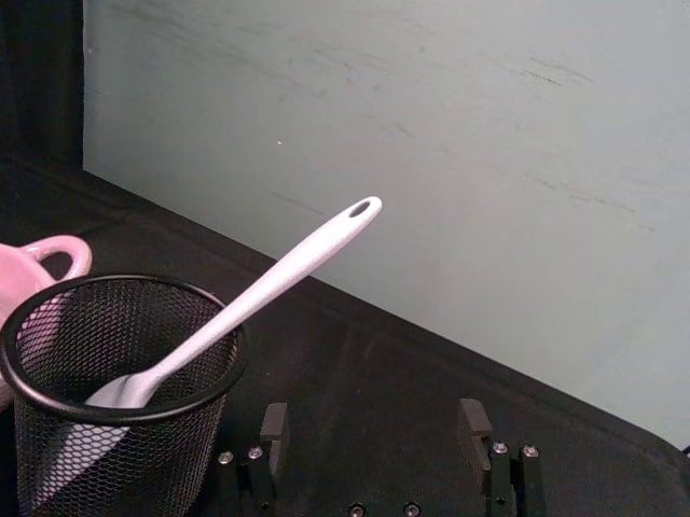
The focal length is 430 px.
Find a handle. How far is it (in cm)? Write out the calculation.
Pixel: (327, 241)
Opposite edges: (152, 374), (380, 200)
Apparent size = √((380 - 152)² + (374 - 200)²) = 287 px
True size ≈ 12.9 cm
Depth = focal length × true size / apparent size = 430 × 12.9 / 287 = 19.3 cm
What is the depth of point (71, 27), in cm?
73.0
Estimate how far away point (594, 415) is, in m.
0.387
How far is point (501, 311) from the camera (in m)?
0.731
